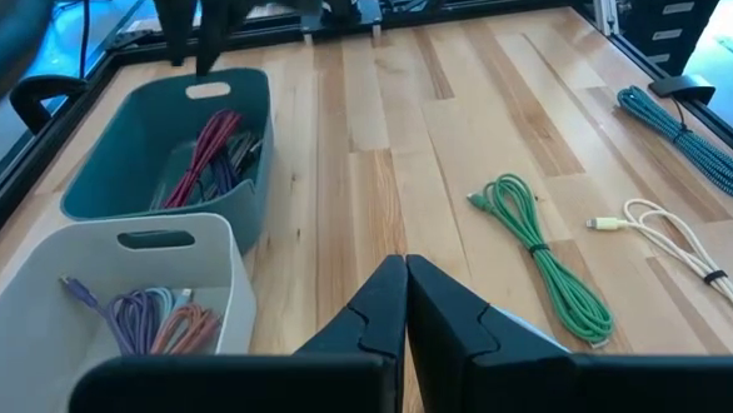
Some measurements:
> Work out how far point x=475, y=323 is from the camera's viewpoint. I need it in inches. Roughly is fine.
3 in
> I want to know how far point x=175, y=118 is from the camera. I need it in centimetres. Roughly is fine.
45 cm
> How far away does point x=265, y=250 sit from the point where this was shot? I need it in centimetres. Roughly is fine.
36 cm
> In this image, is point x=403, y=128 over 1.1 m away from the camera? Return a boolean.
false
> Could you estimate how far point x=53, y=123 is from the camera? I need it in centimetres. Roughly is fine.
52 cm
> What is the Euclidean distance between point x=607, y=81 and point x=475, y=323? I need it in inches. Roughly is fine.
20 in
